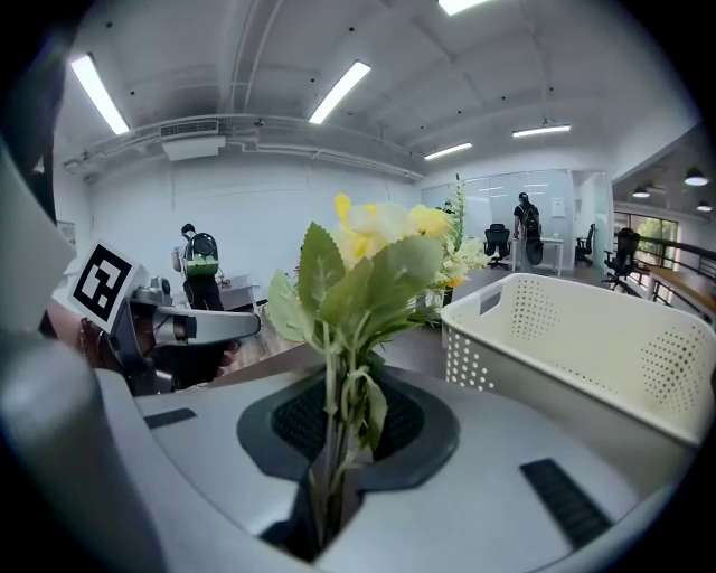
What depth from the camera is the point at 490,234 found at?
2939 millimetres

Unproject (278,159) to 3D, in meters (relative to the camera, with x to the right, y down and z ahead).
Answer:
(-1.536, -2.449, 2.791)

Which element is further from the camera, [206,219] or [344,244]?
[206,219]

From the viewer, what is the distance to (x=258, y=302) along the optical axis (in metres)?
3.00

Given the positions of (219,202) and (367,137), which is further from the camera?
(367,137)

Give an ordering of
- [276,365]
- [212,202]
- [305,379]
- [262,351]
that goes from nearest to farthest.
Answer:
[305,379]
[276,365]
[262,351]
[212,202]

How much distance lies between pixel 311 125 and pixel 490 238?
4.39m

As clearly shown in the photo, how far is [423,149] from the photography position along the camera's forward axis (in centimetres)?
396.8

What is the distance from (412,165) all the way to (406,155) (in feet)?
1.47

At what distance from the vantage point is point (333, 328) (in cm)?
8.5

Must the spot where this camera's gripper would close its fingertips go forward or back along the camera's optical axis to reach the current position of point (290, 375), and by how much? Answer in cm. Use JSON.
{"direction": "back", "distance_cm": 2.3}

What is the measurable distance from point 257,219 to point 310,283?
3440 millimetres

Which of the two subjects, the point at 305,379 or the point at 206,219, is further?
the point at 206,219

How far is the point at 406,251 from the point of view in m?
0.08

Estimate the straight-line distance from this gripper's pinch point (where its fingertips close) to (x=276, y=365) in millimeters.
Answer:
294

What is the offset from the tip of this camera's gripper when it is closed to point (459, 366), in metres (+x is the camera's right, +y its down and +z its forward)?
(0.113, 0.033, 0.038)

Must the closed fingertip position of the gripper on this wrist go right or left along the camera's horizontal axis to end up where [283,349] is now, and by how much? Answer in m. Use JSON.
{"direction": "left", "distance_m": 0.741}

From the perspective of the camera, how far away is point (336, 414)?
0.270ft

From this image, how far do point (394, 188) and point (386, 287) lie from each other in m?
5.49

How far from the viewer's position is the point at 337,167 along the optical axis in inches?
140.27

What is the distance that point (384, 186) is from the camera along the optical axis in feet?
14.57

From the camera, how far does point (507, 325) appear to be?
0.799 ft

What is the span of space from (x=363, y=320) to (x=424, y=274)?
1.59 inches

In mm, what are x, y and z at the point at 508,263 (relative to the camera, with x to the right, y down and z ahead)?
(3405, -397, 2974)

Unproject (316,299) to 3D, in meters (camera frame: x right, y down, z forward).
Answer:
(-0.021, 0.010, 0.090)

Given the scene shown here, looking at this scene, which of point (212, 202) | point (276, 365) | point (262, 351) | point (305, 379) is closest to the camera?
point (305, 379)

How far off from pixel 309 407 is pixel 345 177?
14.714 ft
